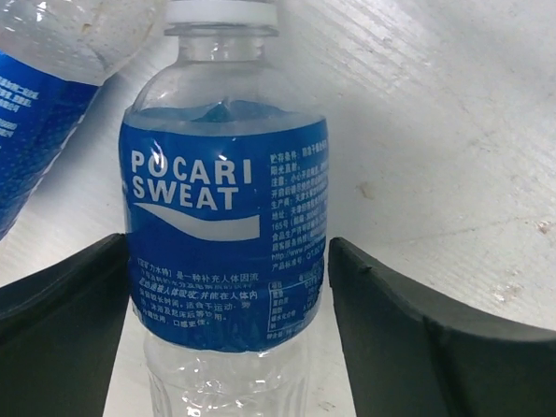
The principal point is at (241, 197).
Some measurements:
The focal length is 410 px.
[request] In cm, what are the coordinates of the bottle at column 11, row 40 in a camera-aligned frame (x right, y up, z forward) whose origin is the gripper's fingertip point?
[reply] [-5.7, 5.9, -4.1]
